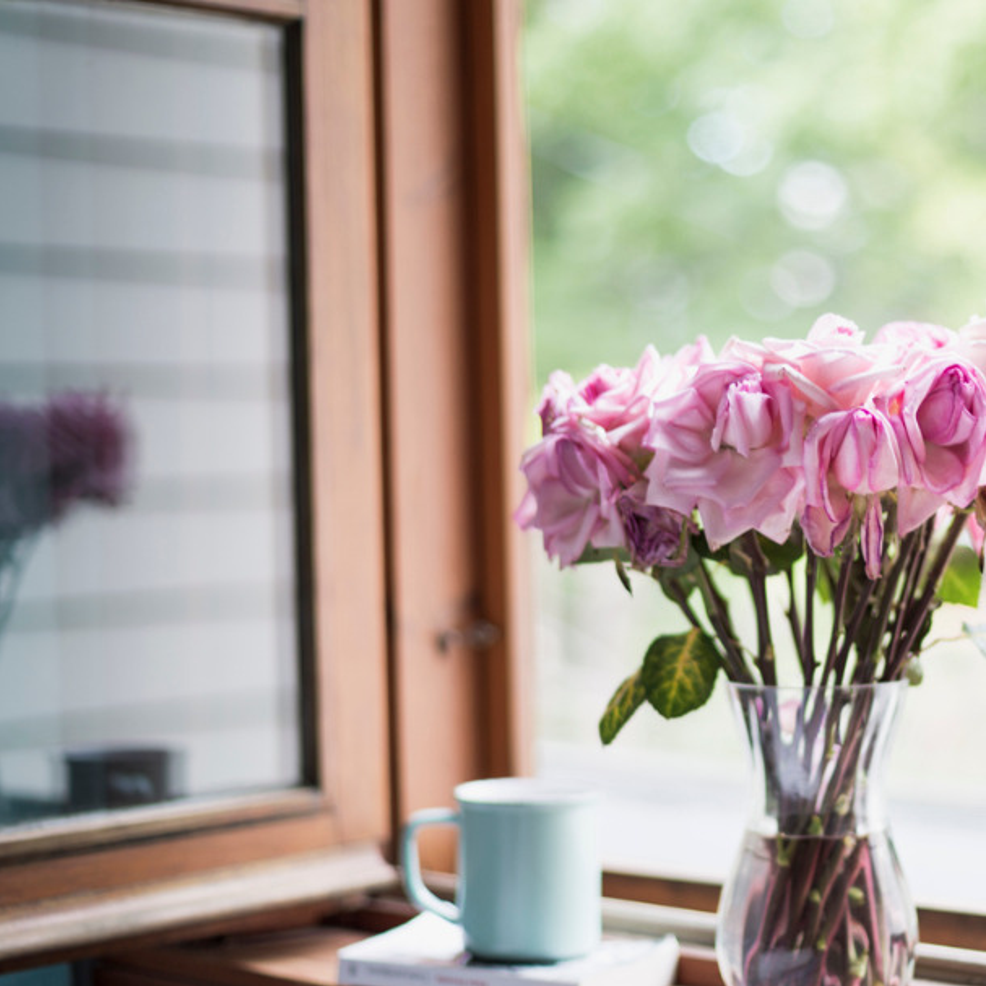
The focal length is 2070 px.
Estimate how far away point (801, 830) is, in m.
1.103
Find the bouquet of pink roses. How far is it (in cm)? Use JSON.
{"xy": [848, 577], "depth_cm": 108.4}
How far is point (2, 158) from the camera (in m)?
1.230
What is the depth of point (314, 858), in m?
1.325
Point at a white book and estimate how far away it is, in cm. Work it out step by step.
Position in the image: (505, 983)
Opposite edges: (337, 960), (673, 977)
Size in the image = √((673 − 337)² + (977 − 960)²) = 336 px
Real size ≈ 19.5 cm
Distance = focal length × real size ÷ size in the image = 2070 × 19.5 ÷ 336 = 120.1 cm
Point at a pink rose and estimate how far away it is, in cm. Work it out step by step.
Position in the image: (728, 454)
Opposite edges: (715, 363), (741, 533)
Size in the image = √((741 − 715)² + (533 − 363)²) = 172 px
Real size ≈ 8.6 cm
Distance = focal length × real size ÷ size in the image = 2070 × 8.6 ÷ 172 = 103.5 cm
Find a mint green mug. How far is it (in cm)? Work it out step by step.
Position in the image: (517, 869)
Opposite edges: (454, 790), (595, 947)
Size in the image = √((595 − 454)² + (947 − 790)²) = 211 px
Real size ≈ 12.2 cm
Distance = focal length × real size ÷ size in the image = 2070 × 12.2 ÷ 211 = 119.7 cm
